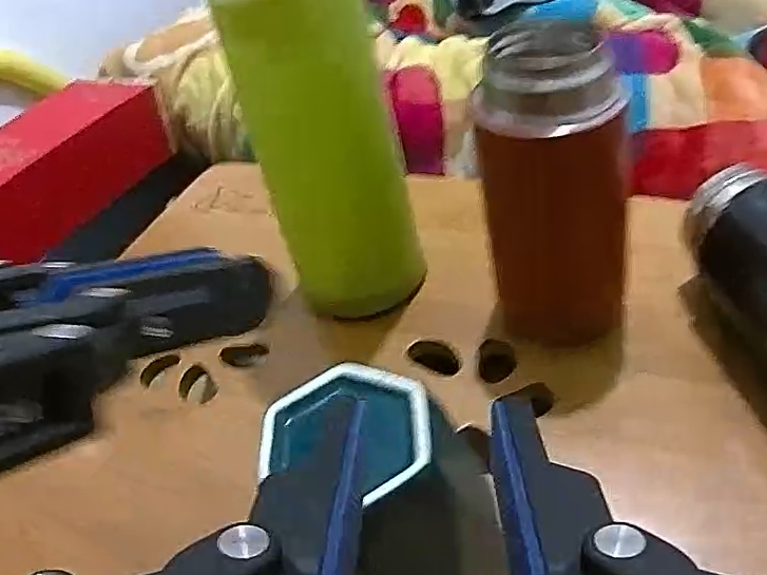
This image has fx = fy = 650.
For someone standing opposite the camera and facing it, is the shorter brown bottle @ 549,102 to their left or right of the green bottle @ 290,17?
left
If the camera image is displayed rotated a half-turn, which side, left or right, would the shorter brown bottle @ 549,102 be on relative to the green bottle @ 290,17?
left
